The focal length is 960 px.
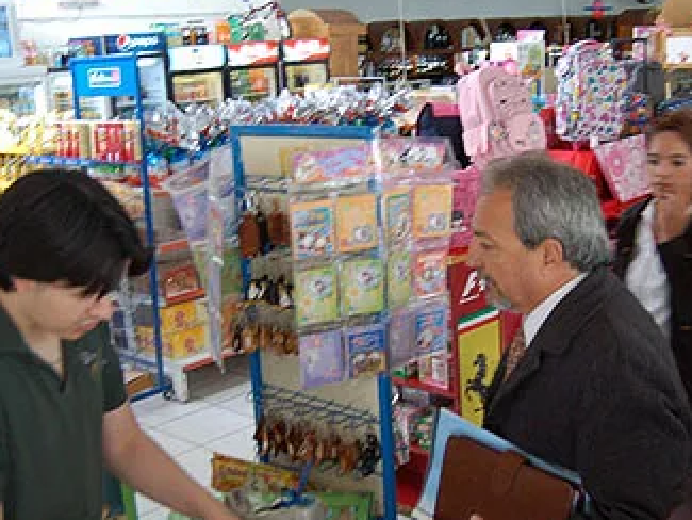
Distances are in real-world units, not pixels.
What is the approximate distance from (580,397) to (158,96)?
5605 millimetres

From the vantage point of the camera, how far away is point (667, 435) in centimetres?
170

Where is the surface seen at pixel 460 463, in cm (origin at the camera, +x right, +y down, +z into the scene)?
(22, 40, 185)

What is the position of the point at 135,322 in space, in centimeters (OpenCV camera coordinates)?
(-139, 42, 641)

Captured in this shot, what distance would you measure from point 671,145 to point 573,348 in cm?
178

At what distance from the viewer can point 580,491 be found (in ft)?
5.67

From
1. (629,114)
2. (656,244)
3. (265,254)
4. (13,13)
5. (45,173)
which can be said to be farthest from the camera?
(13,13)

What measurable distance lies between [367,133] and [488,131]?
2240mm

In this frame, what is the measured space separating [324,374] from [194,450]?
3135 millimetres

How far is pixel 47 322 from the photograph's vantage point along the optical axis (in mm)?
1621

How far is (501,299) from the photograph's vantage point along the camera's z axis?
81.7 inches

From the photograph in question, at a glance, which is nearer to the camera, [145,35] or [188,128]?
[188,128]

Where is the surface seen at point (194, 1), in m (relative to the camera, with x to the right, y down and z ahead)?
(-1.63, -2.80, 10.62)

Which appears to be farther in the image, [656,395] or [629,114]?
[629,114]

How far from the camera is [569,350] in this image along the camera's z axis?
181 cm

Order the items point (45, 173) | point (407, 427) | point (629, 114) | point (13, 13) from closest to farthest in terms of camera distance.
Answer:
point (45, 173)
point (407, 427)
point (629, 114)
point (13, 13)

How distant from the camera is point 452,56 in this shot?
15.2m

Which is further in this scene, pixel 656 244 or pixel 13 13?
pixel 13 13

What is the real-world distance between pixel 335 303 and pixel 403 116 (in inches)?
112

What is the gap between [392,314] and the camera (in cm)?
252

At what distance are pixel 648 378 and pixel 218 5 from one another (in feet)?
31.9

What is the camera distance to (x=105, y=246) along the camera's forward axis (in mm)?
1561

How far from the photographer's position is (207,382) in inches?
259
